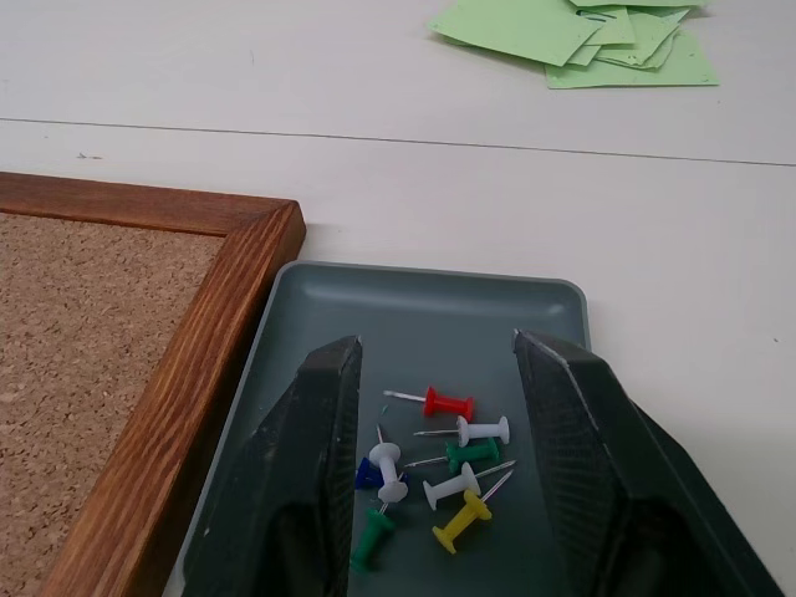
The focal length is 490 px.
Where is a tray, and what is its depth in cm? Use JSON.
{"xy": [440, 316], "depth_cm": 15.8}
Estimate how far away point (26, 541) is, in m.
0.109
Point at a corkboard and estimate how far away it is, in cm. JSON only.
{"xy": [95, 295], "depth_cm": 14.9}
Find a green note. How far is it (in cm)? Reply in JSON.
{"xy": [687, 67], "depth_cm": 24.1}
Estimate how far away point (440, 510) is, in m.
0.127
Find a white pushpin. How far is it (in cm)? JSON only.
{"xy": [386, 453], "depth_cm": 13.0}
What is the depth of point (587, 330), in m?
0.141
